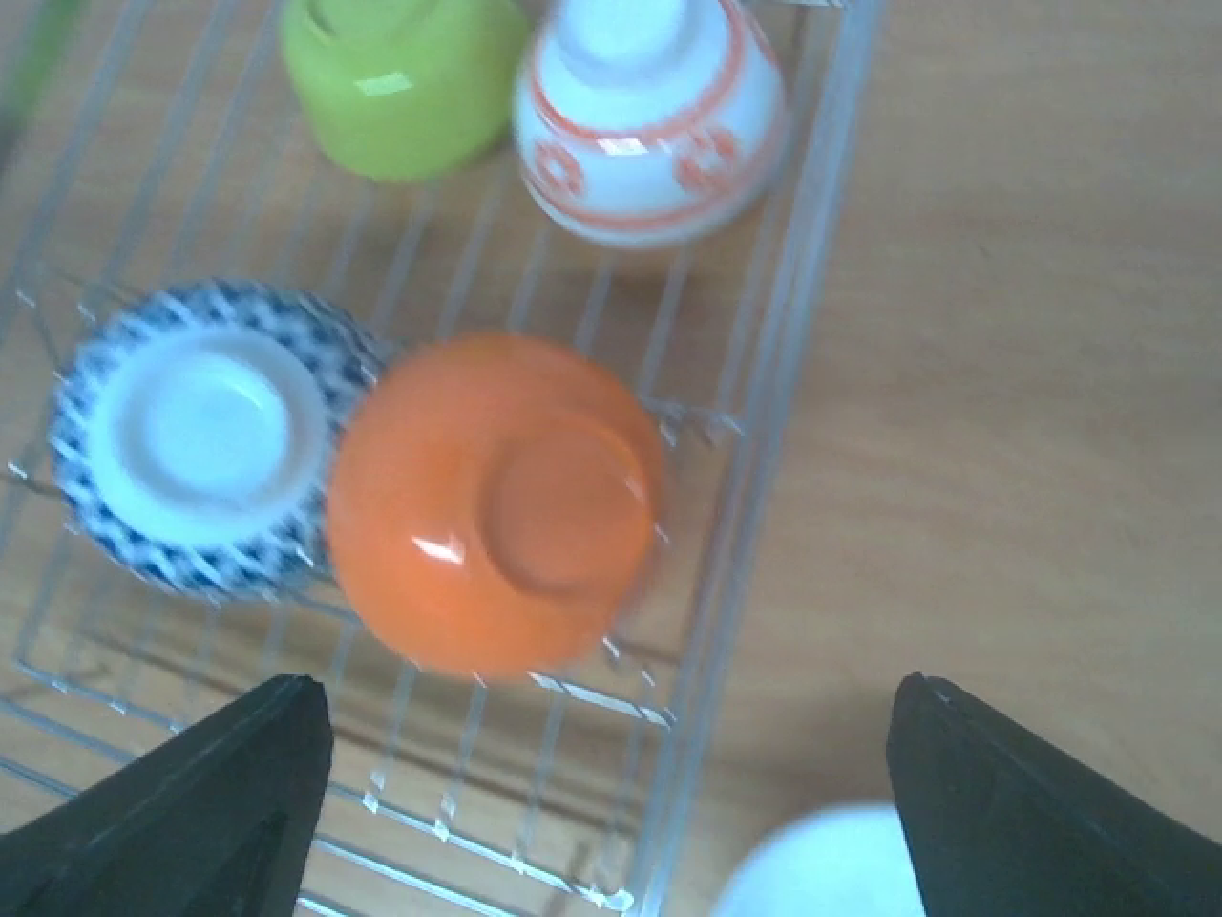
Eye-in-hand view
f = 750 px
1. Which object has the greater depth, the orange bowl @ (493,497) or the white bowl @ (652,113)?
the white bowl
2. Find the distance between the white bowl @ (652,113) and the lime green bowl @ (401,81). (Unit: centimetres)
11.0 cm
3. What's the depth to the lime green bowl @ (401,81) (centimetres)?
30.4 cm
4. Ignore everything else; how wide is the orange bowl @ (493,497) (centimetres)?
9.8 cm
